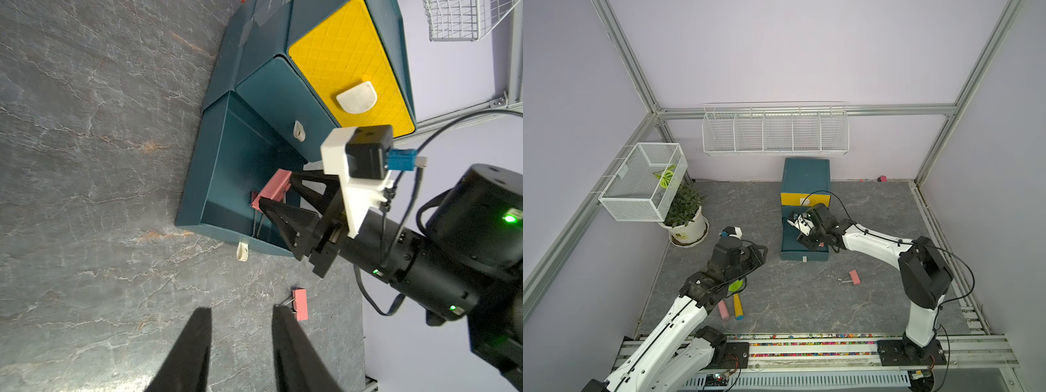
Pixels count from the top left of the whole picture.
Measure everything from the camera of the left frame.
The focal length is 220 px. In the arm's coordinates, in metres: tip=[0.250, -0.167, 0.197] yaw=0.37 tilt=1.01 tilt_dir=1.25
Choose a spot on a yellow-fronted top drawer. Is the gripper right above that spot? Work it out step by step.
Yellow-fronted top drawer: at (349, 64)
Where the gripper would land: (109, 280)
Error right in the picture ≈ 0.133 m
Error up in the picture ≈ 0.193 m
Picture right, in the arm's axes = (cos(yaw), sin(yaw)) = (cos(0.37), sin(0.37)) = (0.932, 0.362)
Picture up, in the arm's axes = (-sin(yaw), cos(yaw)) = (-0.362, 0.932)
Move = error right · picture right + error up · picture up = 0.133 · (0.932, 0.362) + 0.193 · (-0.362, 0.932) = (0.054, 0.228) m
Target = tip + move = (0.250, -0.167) + (0.054, 0.228) = (0.304, 0.061) m
Distance to move = √(0.054² + 0.228²) = 0.234 m
Lined up (within 0.02 m)? 0.234 ≥ 0.02, so no
